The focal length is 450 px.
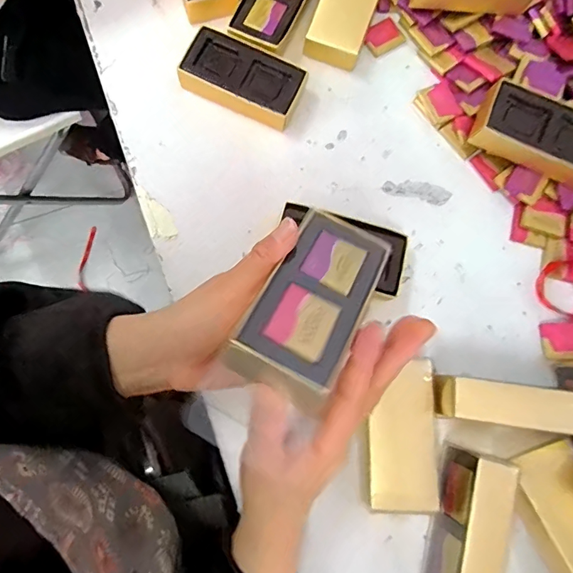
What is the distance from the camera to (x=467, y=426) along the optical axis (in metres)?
0.421

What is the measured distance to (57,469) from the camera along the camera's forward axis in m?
0.292

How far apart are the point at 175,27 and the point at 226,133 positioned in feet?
0.446

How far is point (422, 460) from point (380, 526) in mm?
66

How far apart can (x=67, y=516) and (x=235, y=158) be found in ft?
1.044

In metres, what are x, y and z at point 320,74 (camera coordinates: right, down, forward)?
(0.034, -0.218, 0.451)

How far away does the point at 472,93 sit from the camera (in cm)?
45.4

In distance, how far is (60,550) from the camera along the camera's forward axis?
241 mm

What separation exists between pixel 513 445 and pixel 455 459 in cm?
5.7

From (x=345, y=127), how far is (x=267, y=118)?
0.084 metres

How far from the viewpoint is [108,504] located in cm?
31.7

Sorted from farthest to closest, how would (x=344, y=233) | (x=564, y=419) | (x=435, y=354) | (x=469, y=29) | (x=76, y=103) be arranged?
1. (x=76, y=103)
2. (x=469, y=29)
3. (x=435, y=354)
4. (x=564, y=419)
5. (x=344, y=233)

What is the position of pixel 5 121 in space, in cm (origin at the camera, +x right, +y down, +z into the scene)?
(-48.0, -28.1, 71.1)

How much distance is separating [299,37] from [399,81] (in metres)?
0.112

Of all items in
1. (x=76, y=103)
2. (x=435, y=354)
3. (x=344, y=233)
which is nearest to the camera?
(x=344, y=233)

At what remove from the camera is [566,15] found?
46.7 cm

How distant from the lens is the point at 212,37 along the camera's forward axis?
16.31 inches

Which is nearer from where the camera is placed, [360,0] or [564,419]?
[564,419]

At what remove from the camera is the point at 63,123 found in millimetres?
741

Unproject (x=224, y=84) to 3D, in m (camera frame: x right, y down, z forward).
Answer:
(-0.059, -0.195, 0.416)

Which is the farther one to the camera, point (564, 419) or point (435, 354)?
point (435, 354)

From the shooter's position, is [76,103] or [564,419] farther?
[76,103]

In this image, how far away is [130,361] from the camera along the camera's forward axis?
0.274 m
